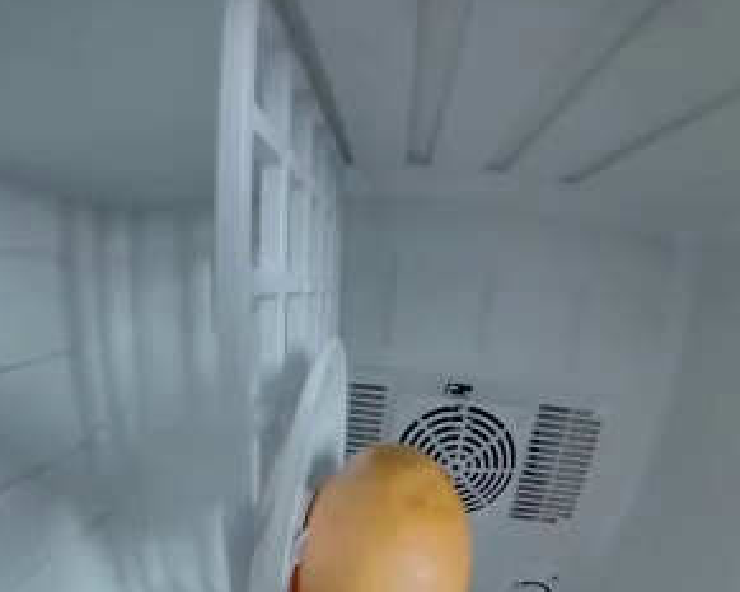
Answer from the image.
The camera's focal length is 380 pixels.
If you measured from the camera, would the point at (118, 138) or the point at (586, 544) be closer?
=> I'd say the point at (118, 138).
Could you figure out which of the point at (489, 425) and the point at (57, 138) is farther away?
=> That's the point at (489, 425).
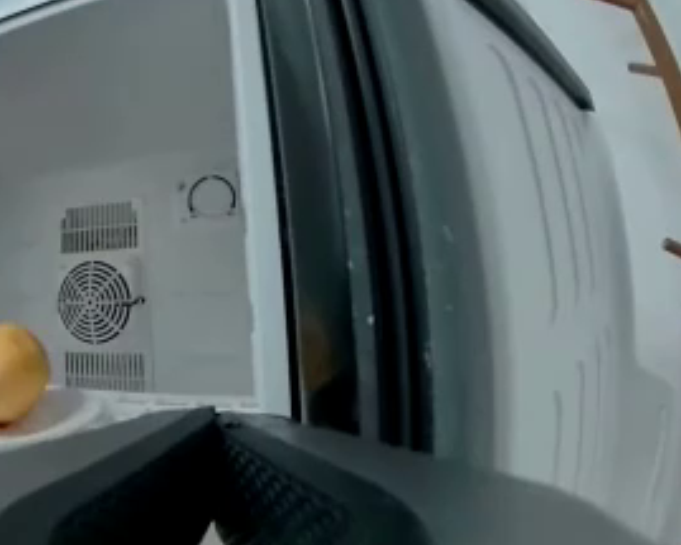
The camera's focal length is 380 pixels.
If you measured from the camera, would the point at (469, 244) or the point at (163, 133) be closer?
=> I'd say the point at (469, 244).
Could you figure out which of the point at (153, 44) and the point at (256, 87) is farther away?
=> That's the point at (153, 44).
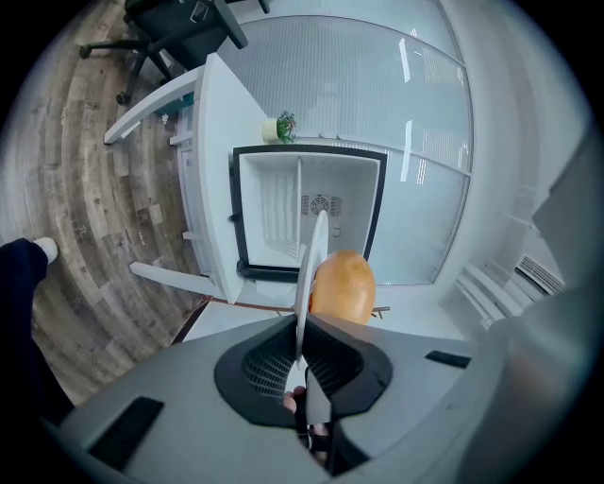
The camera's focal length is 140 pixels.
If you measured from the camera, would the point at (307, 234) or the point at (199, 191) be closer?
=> I'd say the point at (199, 191).
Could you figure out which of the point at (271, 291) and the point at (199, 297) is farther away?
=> That's the point at (199, 297).
